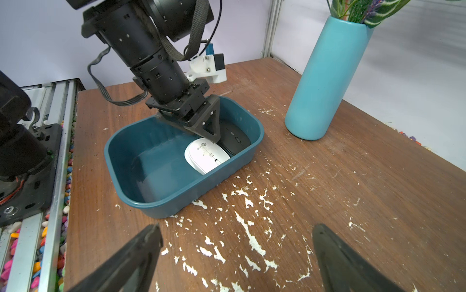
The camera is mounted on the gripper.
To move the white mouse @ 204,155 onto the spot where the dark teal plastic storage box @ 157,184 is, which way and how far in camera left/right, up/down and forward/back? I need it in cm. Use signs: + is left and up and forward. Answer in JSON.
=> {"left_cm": 7.8, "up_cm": -4.4, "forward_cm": -0.9}
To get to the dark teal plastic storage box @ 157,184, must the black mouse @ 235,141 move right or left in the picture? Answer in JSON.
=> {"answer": "left"}
